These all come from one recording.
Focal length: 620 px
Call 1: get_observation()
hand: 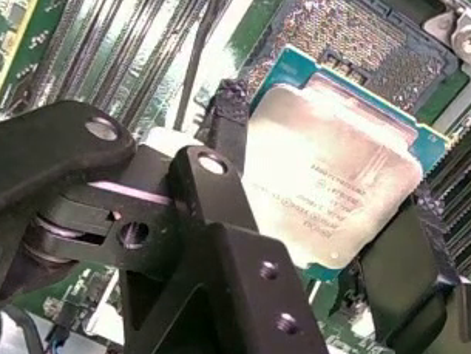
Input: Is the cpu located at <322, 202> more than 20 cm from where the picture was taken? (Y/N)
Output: N
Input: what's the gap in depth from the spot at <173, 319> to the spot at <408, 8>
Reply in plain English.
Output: The additional distance from the camera to the spot at <408, 8>, beyond the spot at <173, 319>, is 7.8 cm.
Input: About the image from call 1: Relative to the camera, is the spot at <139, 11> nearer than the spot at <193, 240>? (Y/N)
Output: N
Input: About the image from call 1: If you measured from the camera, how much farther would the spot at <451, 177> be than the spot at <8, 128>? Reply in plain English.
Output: Subtracting the depth of the spot at <8, 128> from that of the spot at <451, 177> gives 9.9 cm.
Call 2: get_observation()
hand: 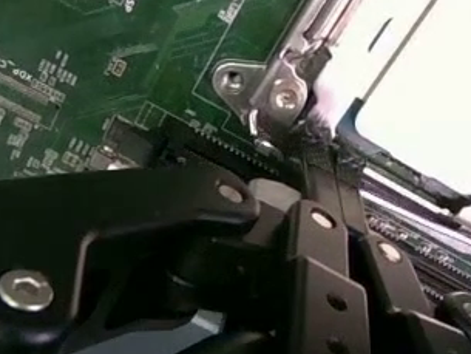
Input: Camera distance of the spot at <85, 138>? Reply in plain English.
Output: The distance from the camera to the spot at <85, 138> comes out to 15.9 cm.
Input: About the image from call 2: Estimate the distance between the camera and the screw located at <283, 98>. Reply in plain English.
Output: The distance between the lens and the screw located at <283, 98> is 14.5 cm.
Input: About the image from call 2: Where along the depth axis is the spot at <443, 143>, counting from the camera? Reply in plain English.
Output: Along the camera's viewing axis, the spot at <443, 143> is 14.5 cm out.
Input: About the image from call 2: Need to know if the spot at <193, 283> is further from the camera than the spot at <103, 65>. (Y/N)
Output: N
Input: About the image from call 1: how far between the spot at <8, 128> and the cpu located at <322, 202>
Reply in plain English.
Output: The vector from the spot at <8, 128> to the cpu located at <322, 202> has a length of 7.8 cm.
